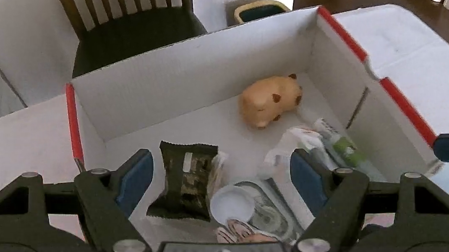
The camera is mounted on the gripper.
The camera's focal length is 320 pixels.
- In normalised coordinates running from -1 at the left edge to +1 at the right edge, is the green-and-white tube's horizontal coordinate negative or positive?
A. positive
B. negative
- A.
- A vertical line sweeps across the photo from left to right. Which does it reach last, the green-and-white tube or the tan toy pig?
A. the green-and-white tube
B. the tan toy pig
- A.
- If a marble started at the red-and-white cardboard box @ (343, 35) and rolled straight toward the right edge of the photo, would it cross the photo's centre line?
A. yes
B. no
- B.
